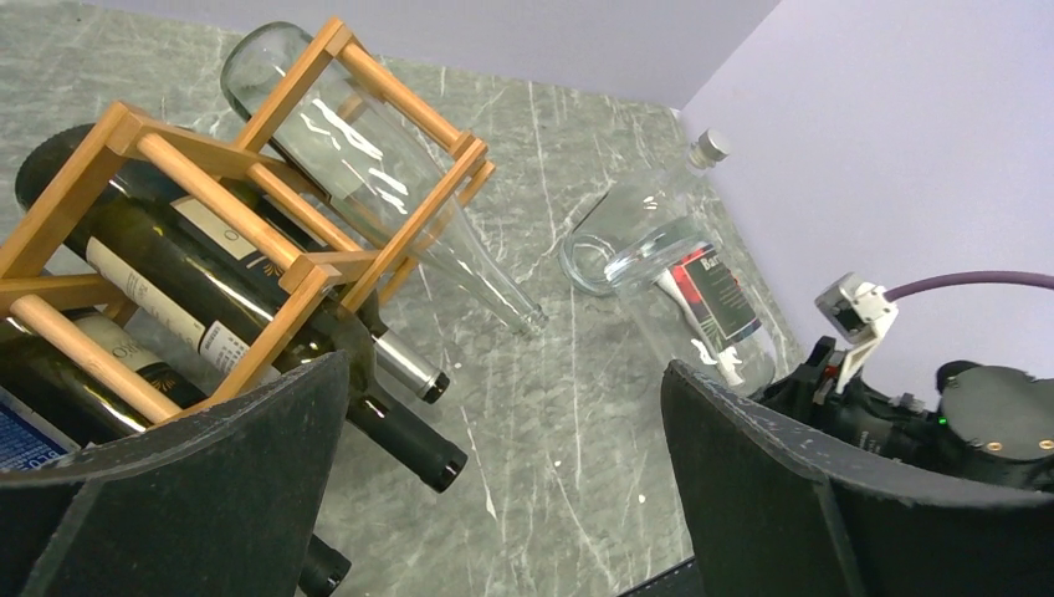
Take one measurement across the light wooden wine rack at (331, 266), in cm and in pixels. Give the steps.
Real span ≈ 24.8 cm
Edge pixels: (102, 382), (370, 55)
Span in the image = sqrt((370 - 102)^2 + (382 - 55)^2) = 423 px
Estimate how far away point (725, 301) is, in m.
0.439
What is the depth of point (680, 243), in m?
0.445
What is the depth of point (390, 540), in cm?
44.2
